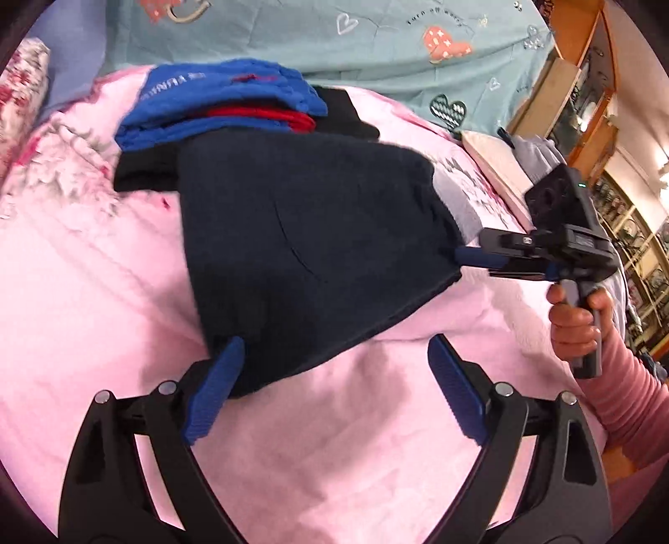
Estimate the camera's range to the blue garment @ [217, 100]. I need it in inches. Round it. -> 7in
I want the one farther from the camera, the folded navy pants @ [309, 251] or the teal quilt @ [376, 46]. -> the teal quilt
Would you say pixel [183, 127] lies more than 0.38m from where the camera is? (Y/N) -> N
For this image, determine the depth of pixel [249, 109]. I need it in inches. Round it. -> 8in
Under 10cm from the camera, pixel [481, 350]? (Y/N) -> N
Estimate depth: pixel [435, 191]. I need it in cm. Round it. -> 22cm
